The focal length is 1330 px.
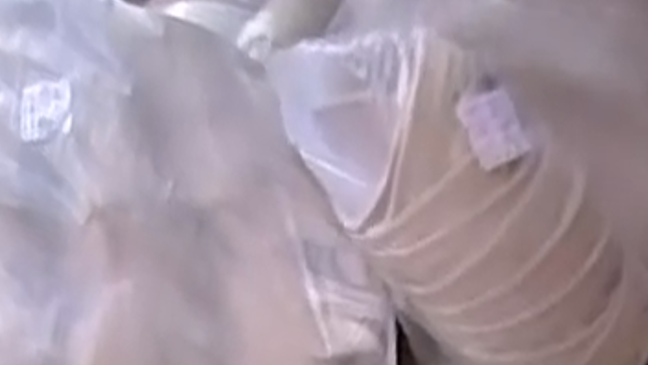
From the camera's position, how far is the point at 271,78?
1134 millimetres

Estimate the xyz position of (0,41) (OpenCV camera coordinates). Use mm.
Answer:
(-283, -123, 1149)

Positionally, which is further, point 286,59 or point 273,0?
point 273,0

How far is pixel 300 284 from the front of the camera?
106.7 cm

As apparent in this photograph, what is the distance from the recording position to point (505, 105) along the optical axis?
1011 millimetres

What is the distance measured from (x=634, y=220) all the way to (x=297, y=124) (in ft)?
0.96

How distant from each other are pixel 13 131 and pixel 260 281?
23.9 cm

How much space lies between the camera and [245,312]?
1.06 meters

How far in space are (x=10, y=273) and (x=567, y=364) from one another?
43.7cm

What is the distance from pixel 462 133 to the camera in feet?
3.38

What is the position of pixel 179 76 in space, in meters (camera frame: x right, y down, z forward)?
(-0.122, -0.089, 1.114)

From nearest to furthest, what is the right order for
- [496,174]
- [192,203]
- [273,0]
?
[496,174] < [192,203] < [273,0]

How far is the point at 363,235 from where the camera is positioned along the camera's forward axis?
3.392 feet

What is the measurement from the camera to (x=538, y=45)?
1.05 meters

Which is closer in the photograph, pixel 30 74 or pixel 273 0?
pixel 30 74

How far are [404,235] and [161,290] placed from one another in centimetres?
19.5

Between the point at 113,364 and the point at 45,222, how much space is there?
0.410 ft

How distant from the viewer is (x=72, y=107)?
3.530 ft

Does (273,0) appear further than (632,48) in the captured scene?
Yes

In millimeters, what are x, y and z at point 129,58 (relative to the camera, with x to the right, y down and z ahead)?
(-163, -104, 1105)

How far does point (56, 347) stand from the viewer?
101.4 centimetres

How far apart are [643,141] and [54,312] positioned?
500 mm

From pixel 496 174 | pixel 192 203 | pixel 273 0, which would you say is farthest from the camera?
pixel 273 0
